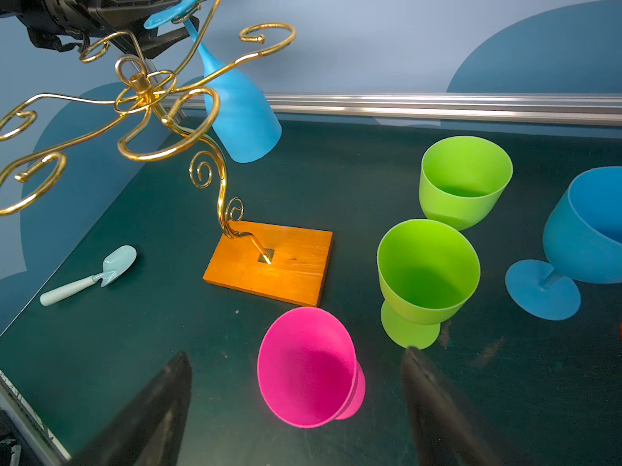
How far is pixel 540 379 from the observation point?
0.33 m

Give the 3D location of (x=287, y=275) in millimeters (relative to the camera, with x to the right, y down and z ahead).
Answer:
(-40, 63, 432)

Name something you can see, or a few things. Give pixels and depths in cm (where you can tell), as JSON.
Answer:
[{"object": "pale blue trowel", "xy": [119, 263], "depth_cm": 53.4}, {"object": "blue wine glass", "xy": [242, 117]}, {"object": "pink glass", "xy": [304, 367]}, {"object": "gold wire wine glass rack", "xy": [269, 263]}]

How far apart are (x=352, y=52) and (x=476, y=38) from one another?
20.1 cm

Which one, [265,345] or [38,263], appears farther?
[38,263]

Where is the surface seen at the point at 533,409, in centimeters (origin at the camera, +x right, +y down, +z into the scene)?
(23.7, 17.6, 31.5)

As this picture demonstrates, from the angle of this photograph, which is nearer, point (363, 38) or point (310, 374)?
point (310, 374)

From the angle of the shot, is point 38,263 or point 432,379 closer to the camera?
point 432,379

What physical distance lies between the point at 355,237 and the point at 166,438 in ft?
1.32

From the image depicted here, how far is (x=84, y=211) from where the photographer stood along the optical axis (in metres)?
0.65

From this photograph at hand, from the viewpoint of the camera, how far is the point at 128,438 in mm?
61

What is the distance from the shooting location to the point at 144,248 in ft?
1.82

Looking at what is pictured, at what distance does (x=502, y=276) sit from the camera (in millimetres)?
388

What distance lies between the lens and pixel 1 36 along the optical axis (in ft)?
1.49

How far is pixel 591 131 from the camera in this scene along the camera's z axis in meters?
0.46

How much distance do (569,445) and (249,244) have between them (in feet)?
1.47

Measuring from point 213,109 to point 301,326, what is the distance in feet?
0.68

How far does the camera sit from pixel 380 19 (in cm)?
43.2
